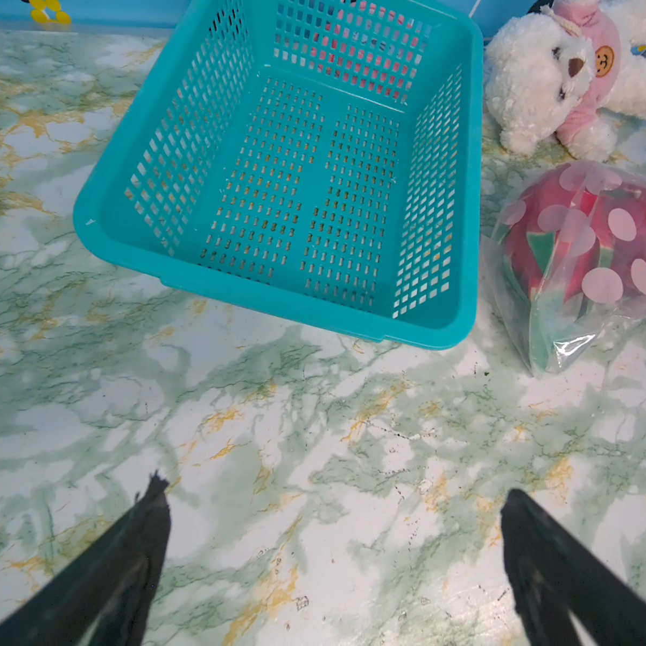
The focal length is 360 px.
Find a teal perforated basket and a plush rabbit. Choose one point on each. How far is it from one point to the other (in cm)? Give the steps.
Teal perforated basket: pixel (282, 184), depth ≈ 38.0 cm
Plush rabbit: pixel (566, 65), depth ≈ 40.2 cm
Difference in the image plane ≈ 33.8 cm
Depth difference = 40.2 - 38.0 = 2.2 cm
Total distance = √(difference in the image plane² + depth difference²) = √(33.8² + 2.2²) = 33.9 cm
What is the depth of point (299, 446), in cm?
29.4
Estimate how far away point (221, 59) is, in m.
0.342
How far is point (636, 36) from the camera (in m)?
0.469
